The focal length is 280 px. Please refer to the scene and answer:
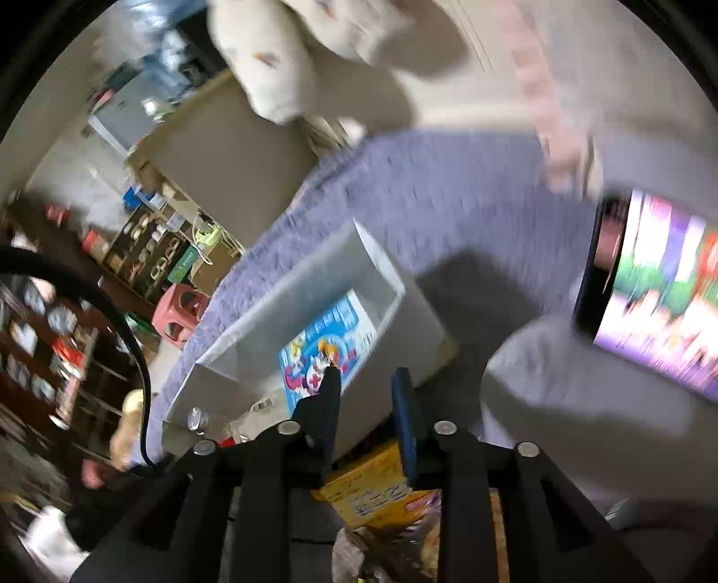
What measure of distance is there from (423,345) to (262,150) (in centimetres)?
65.6

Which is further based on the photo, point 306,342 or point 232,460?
point 306,342

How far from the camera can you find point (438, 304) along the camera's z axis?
26.0 centimetres

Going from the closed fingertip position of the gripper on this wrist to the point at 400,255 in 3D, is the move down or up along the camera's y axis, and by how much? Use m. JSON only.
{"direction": "up", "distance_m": 0.099}

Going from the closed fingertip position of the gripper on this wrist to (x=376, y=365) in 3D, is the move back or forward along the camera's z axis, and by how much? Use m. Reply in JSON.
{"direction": "forward", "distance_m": 0.043}

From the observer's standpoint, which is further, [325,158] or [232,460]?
[325,158]

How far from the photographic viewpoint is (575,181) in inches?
8.11

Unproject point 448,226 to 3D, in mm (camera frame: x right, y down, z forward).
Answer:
(96, -95, 300)

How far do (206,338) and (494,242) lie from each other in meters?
0.51

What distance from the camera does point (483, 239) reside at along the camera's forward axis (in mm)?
266

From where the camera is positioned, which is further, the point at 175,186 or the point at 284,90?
the point at 175,186

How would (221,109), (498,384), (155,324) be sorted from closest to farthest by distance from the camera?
(498,384)
(221,109)
(155,324)

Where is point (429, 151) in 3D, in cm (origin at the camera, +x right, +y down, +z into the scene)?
(10.4, -25.6, 39.2)

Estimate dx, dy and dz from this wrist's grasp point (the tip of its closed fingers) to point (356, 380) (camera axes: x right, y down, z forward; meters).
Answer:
(-0.007, 0.008, 0.040)

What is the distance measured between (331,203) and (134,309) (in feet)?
7.29

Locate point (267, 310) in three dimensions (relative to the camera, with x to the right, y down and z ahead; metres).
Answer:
(-0.097, 0.001, 0.264)

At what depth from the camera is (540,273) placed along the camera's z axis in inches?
8.45

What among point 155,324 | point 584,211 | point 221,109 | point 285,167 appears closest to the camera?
point 584,211

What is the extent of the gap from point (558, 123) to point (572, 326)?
0.27 meters

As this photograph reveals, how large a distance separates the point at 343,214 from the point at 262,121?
0.41 meters

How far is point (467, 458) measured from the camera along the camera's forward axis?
65 millimetres

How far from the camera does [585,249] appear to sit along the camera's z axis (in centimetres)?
19.5

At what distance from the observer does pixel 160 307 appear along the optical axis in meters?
1.22

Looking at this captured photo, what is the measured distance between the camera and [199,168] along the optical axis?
19.75 inches

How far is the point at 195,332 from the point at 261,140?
1.617ft

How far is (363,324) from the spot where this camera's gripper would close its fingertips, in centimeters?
9.4

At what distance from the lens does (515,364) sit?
0.375ft
